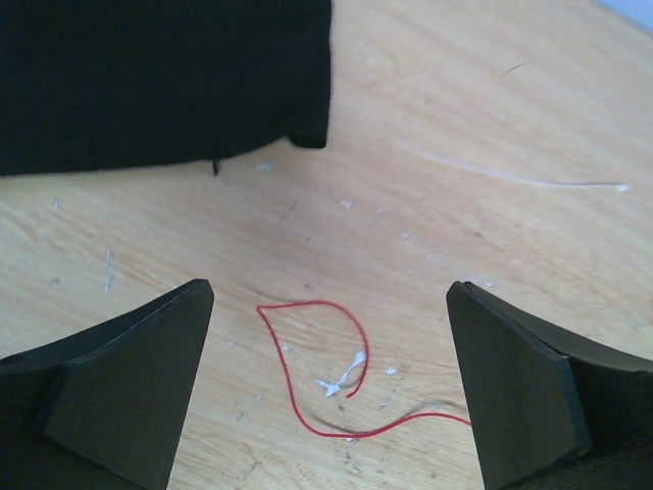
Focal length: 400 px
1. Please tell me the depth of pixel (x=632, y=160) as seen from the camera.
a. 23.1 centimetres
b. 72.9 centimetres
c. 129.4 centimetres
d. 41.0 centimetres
d. 41.0 centimetres
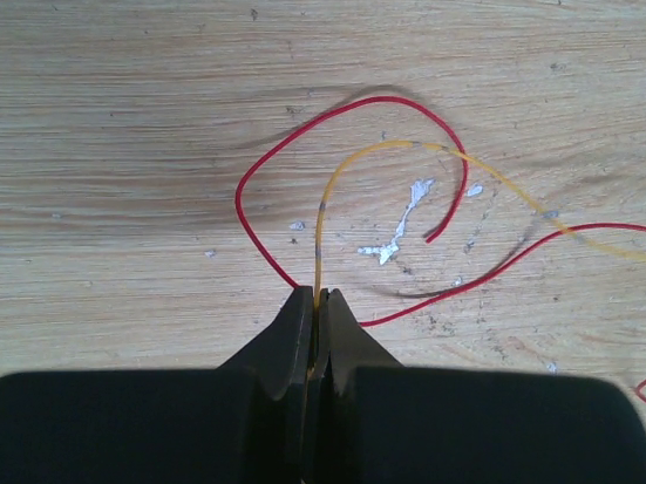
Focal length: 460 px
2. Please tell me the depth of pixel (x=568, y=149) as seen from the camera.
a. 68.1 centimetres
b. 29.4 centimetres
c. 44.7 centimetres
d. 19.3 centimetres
d. 19.3 centimetres
